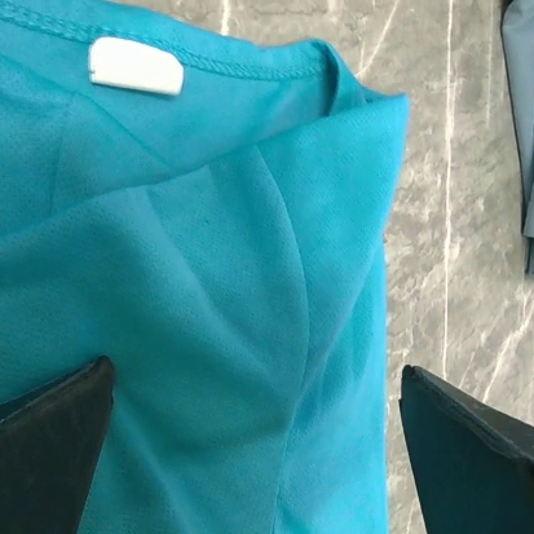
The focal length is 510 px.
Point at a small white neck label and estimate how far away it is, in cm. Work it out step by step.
Location: (122, 64)
Edges: (89, 58), (182, 72)
Apparent size = √((182 − 89)² + (72 − 58)²) = 94 px
Physical size ≈ 2.9 cm
Depth = focal length × physical size ÷ apparent size = 510 × 2.9 ÷ 94 = 15.7 cm
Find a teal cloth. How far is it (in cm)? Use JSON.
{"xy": [58, 220], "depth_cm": 13.0}
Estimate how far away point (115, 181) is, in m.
0.145
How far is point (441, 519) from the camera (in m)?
0.112
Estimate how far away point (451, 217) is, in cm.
27.6
